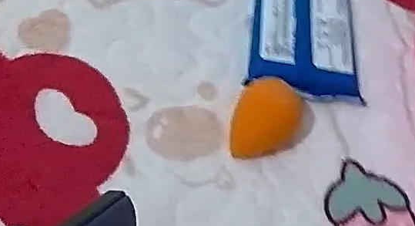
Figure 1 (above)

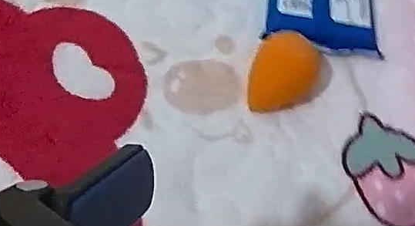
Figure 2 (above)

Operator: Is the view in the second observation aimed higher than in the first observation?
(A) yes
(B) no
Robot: (B)
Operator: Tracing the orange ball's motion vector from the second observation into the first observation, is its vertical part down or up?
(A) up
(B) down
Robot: (B)
